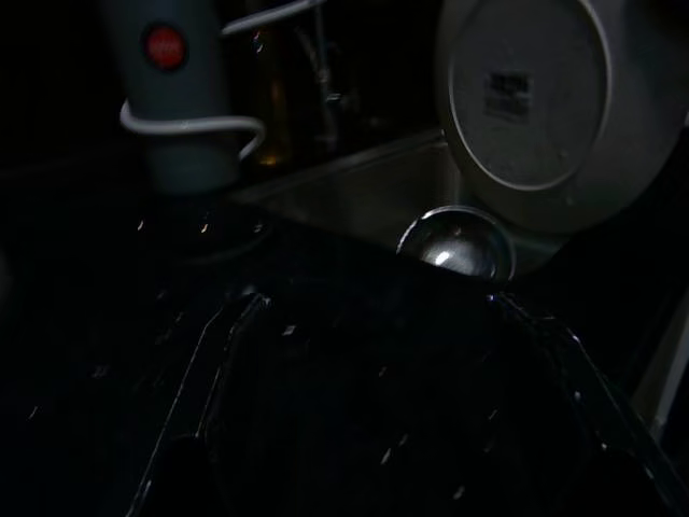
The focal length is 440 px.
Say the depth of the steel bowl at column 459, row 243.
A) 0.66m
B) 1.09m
A)
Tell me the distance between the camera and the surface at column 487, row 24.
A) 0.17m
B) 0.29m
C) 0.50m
B)
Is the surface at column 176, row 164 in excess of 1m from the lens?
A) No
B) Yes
A)
